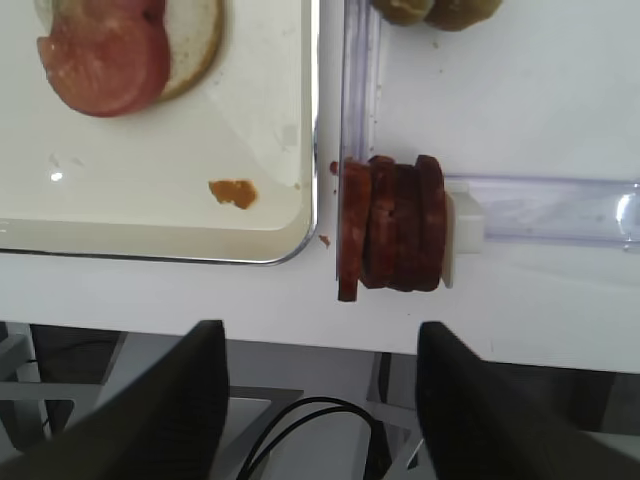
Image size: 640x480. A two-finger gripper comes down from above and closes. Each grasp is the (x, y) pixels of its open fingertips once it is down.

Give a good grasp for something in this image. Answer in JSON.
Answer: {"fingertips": [[320, 224], [478, 229]]}

